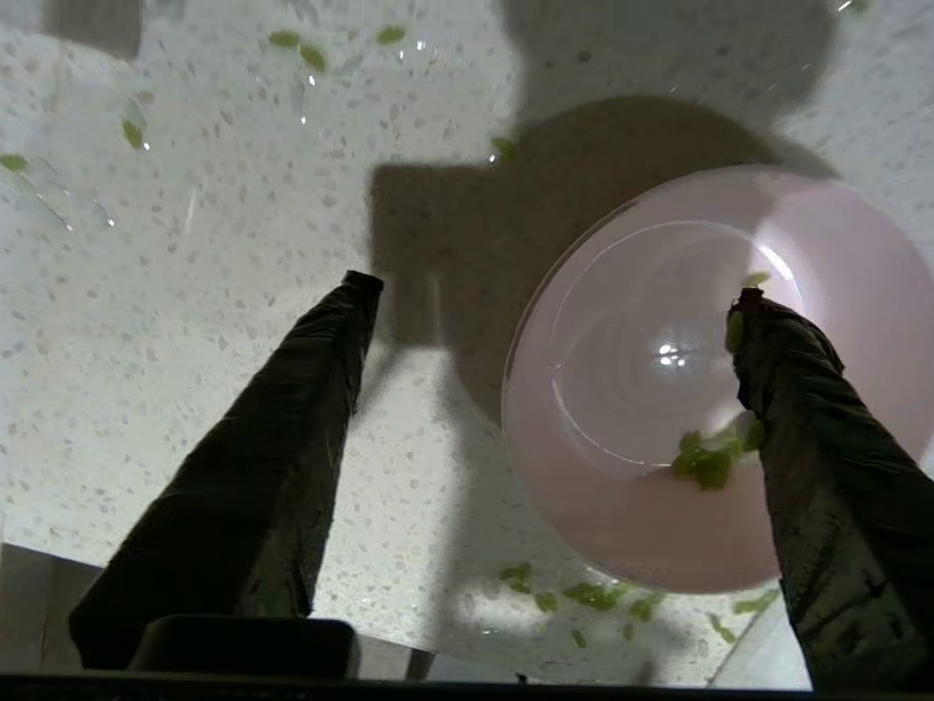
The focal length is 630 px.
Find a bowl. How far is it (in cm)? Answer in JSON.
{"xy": [620, 373], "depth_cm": 21.7}
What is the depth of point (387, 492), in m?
0.228
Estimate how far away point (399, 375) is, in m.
0.214
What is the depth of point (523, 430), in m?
0.199
